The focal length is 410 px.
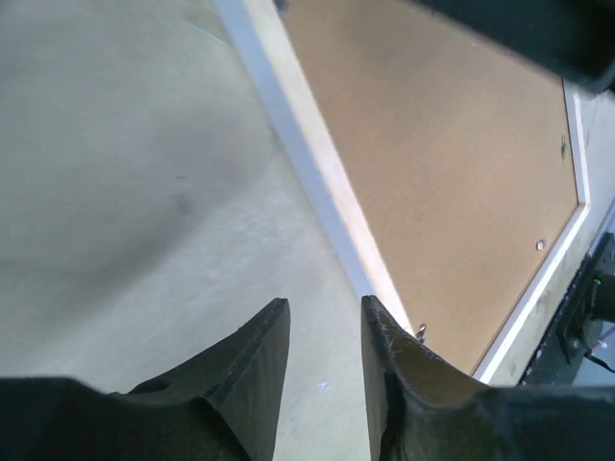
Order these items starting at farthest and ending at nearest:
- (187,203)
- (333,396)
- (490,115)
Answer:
(490,115) > (333,396) > (187,203)

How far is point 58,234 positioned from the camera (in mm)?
157

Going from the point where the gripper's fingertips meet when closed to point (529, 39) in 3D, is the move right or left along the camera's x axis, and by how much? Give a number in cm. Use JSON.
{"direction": "right", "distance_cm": 6.2}

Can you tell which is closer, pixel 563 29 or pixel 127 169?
pixel 563 29

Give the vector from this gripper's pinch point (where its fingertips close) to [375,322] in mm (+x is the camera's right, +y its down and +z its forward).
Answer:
(12, -1, -34)

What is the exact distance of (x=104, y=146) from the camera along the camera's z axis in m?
0.163

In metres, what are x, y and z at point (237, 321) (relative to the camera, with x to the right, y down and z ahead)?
(-0.034, 0.045, 0.207)

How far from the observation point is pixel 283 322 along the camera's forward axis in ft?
0.458

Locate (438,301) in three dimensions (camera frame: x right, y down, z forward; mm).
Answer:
(96, 52, 293)

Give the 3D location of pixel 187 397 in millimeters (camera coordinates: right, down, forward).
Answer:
(-18, 25, 64)

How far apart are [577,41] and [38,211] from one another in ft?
0.610

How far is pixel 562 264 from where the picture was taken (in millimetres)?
472

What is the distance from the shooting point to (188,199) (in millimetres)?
185

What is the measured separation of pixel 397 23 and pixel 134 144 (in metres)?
0.171

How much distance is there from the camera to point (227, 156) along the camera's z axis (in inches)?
7.62

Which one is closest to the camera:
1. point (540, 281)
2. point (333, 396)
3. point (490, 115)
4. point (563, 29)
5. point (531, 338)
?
point (563, 29)

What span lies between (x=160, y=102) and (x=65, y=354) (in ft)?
0.342

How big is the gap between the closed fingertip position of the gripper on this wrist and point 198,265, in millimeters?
71

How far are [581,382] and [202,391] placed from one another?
25.48 inches

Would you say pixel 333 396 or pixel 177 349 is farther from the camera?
pixel 333 396

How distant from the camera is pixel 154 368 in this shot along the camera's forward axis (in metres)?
0.184

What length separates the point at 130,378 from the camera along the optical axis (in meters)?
0.178

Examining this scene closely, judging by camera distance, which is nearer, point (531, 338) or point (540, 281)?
point (540, 281)

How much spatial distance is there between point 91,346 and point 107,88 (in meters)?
0.099

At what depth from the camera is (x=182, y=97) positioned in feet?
0.585

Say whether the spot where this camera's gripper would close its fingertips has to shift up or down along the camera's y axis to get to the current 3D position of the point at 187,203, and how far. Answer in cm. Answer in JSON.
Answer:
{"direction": "up", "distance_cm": 3.8}

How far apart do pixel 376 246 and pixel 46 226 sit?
0.162m
